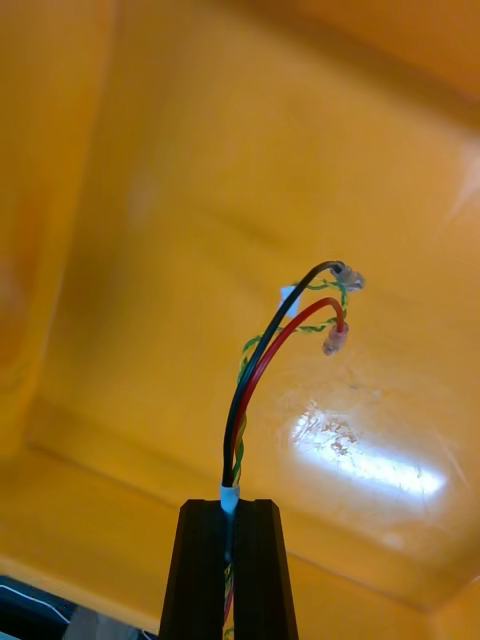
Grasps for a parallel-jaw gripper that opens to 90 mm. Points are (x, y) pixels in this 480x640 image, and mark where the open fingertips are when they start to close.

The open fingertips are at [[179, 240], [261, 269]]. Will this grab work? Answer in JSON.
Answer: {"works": false, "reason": "misses"}

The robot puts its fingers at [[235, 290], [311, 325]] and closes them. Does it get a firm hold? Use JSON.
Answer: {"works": false, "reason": "slips"}

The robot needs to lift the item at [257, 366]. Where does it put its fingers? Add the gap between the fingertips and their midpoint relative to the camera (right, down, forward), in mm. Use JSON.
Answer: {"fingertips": [[220, 330], [296, 355]], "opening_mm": 31, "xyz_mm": [11, 9, 154]}

